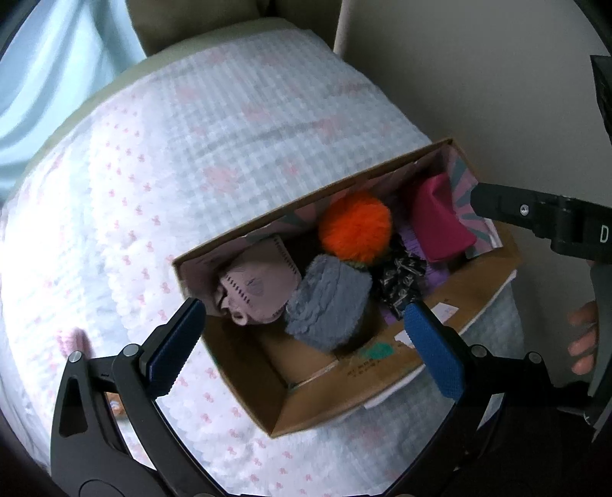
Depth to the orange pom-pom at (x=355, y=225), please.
21.4 centimetres or so.
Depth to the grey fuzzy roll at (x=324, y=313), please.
19.9 centimetres or so.
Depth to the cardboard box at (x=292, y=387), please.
22.8 centimetres or so.
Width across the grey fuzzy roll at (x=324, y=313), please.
I'd say 6.6 centimetres.
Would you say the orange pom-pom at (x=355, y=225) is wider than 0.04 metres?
Yes
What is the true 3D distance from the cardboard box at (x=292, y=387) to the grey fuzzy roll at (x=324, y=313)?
Approximately 11.3 centimetres.
